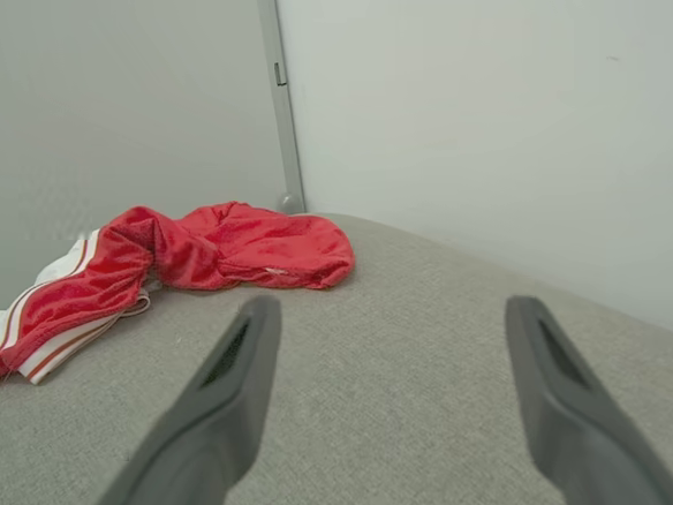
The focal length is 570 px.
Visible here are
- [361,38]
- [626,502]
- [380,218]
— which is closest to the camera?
[626,502]

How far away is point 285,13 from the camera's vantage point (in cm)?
90.4

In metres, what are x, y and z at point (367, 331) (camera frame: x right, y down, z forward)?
(0.022, 0.057, 0.402)

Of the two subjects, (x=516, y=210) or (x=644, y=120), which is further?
(x=516, y=210)

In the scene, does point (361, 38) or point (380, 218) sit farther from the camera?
point (380, 218)

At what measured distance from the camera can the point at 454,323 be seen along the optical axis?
1.327 ft

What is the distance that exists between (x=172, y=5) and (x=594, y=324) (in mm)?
703

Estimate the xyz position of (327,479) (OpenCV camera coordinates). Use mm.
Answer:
(-4, 115, 282)

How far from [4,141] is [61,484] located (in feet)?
1.865

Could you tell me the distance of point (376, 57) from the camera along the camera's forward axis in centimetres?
77.4

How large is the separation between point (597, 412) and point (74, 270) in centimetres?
47.8

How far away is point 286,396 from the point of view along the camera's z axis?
0.344 meters

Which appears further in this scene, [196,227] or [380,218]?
[380,218]

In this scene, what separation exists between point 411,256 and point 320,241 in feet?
0.282

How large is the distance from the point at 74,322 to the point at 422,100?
0.503m

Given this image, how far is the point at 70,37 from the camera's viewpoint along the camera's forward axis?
2.448 feet

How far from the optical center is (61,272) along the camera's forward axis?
48.4 centimetres

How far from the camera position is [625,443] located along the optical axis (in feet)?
0.229

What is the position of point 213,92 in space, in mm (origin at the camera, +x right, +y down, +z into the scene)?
(-184, -242, 882)

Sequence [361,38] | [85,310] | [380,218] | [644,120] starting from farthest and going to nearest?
[380,218], [361,38], [644,120], [85,310]

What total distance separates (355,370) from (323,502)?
104 millimetres

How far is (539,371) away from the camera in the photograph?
3.26 inches

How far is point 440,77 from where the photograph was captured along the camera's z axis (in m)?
0.695
